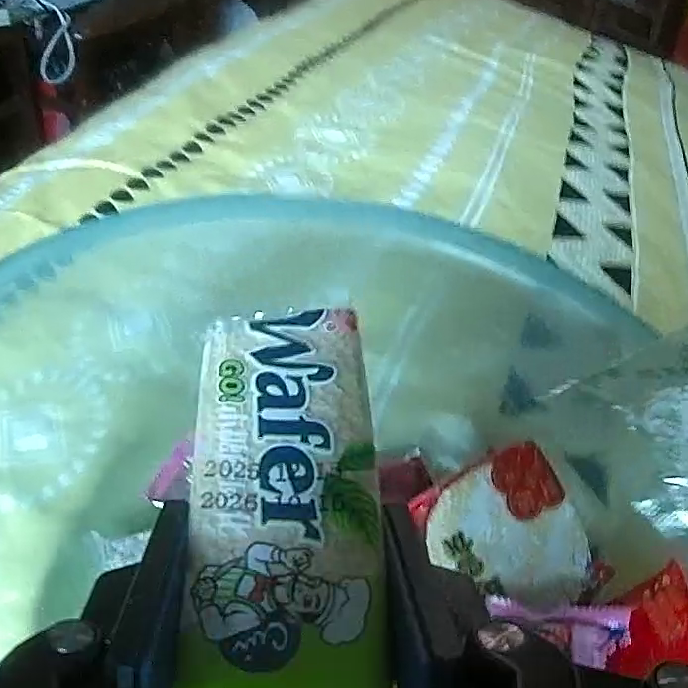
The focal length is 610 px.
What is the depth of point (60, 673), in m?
0.068
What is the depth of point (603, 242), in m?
0.482
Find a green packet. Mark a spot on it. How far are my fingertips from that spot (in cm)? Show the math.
Where the fingertips would meet: pixel (275, 535), depth ≈ 13.1 cm
Green packet: pixel (283, 673), depth ≈ 8.7 cm
Forward = object depth - fingertip depth = 8.7 - 13.1 = -4.4 cm
Right of the fingertips ≈ 0.1 cm
Down from the fingertips ≈ 1.2 cm
Distance = √(forward² + right² + down²) = √((-4.4)² + 0.1² + 1.2²) = 4.6 cm
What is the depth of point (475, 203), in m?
0.485
